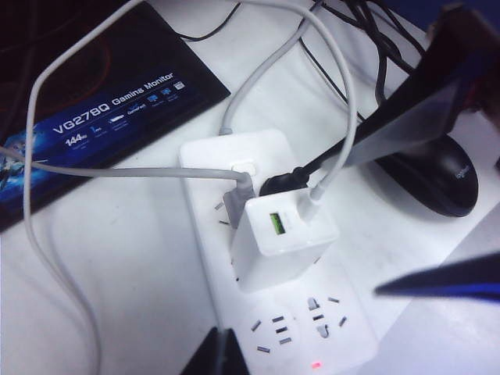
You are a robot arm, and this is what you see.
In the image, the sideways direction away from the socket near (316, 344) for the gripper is left.
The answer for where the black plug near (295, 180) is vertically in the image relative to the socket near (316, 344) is up.
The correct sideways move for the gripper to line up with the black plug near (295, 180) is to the right.
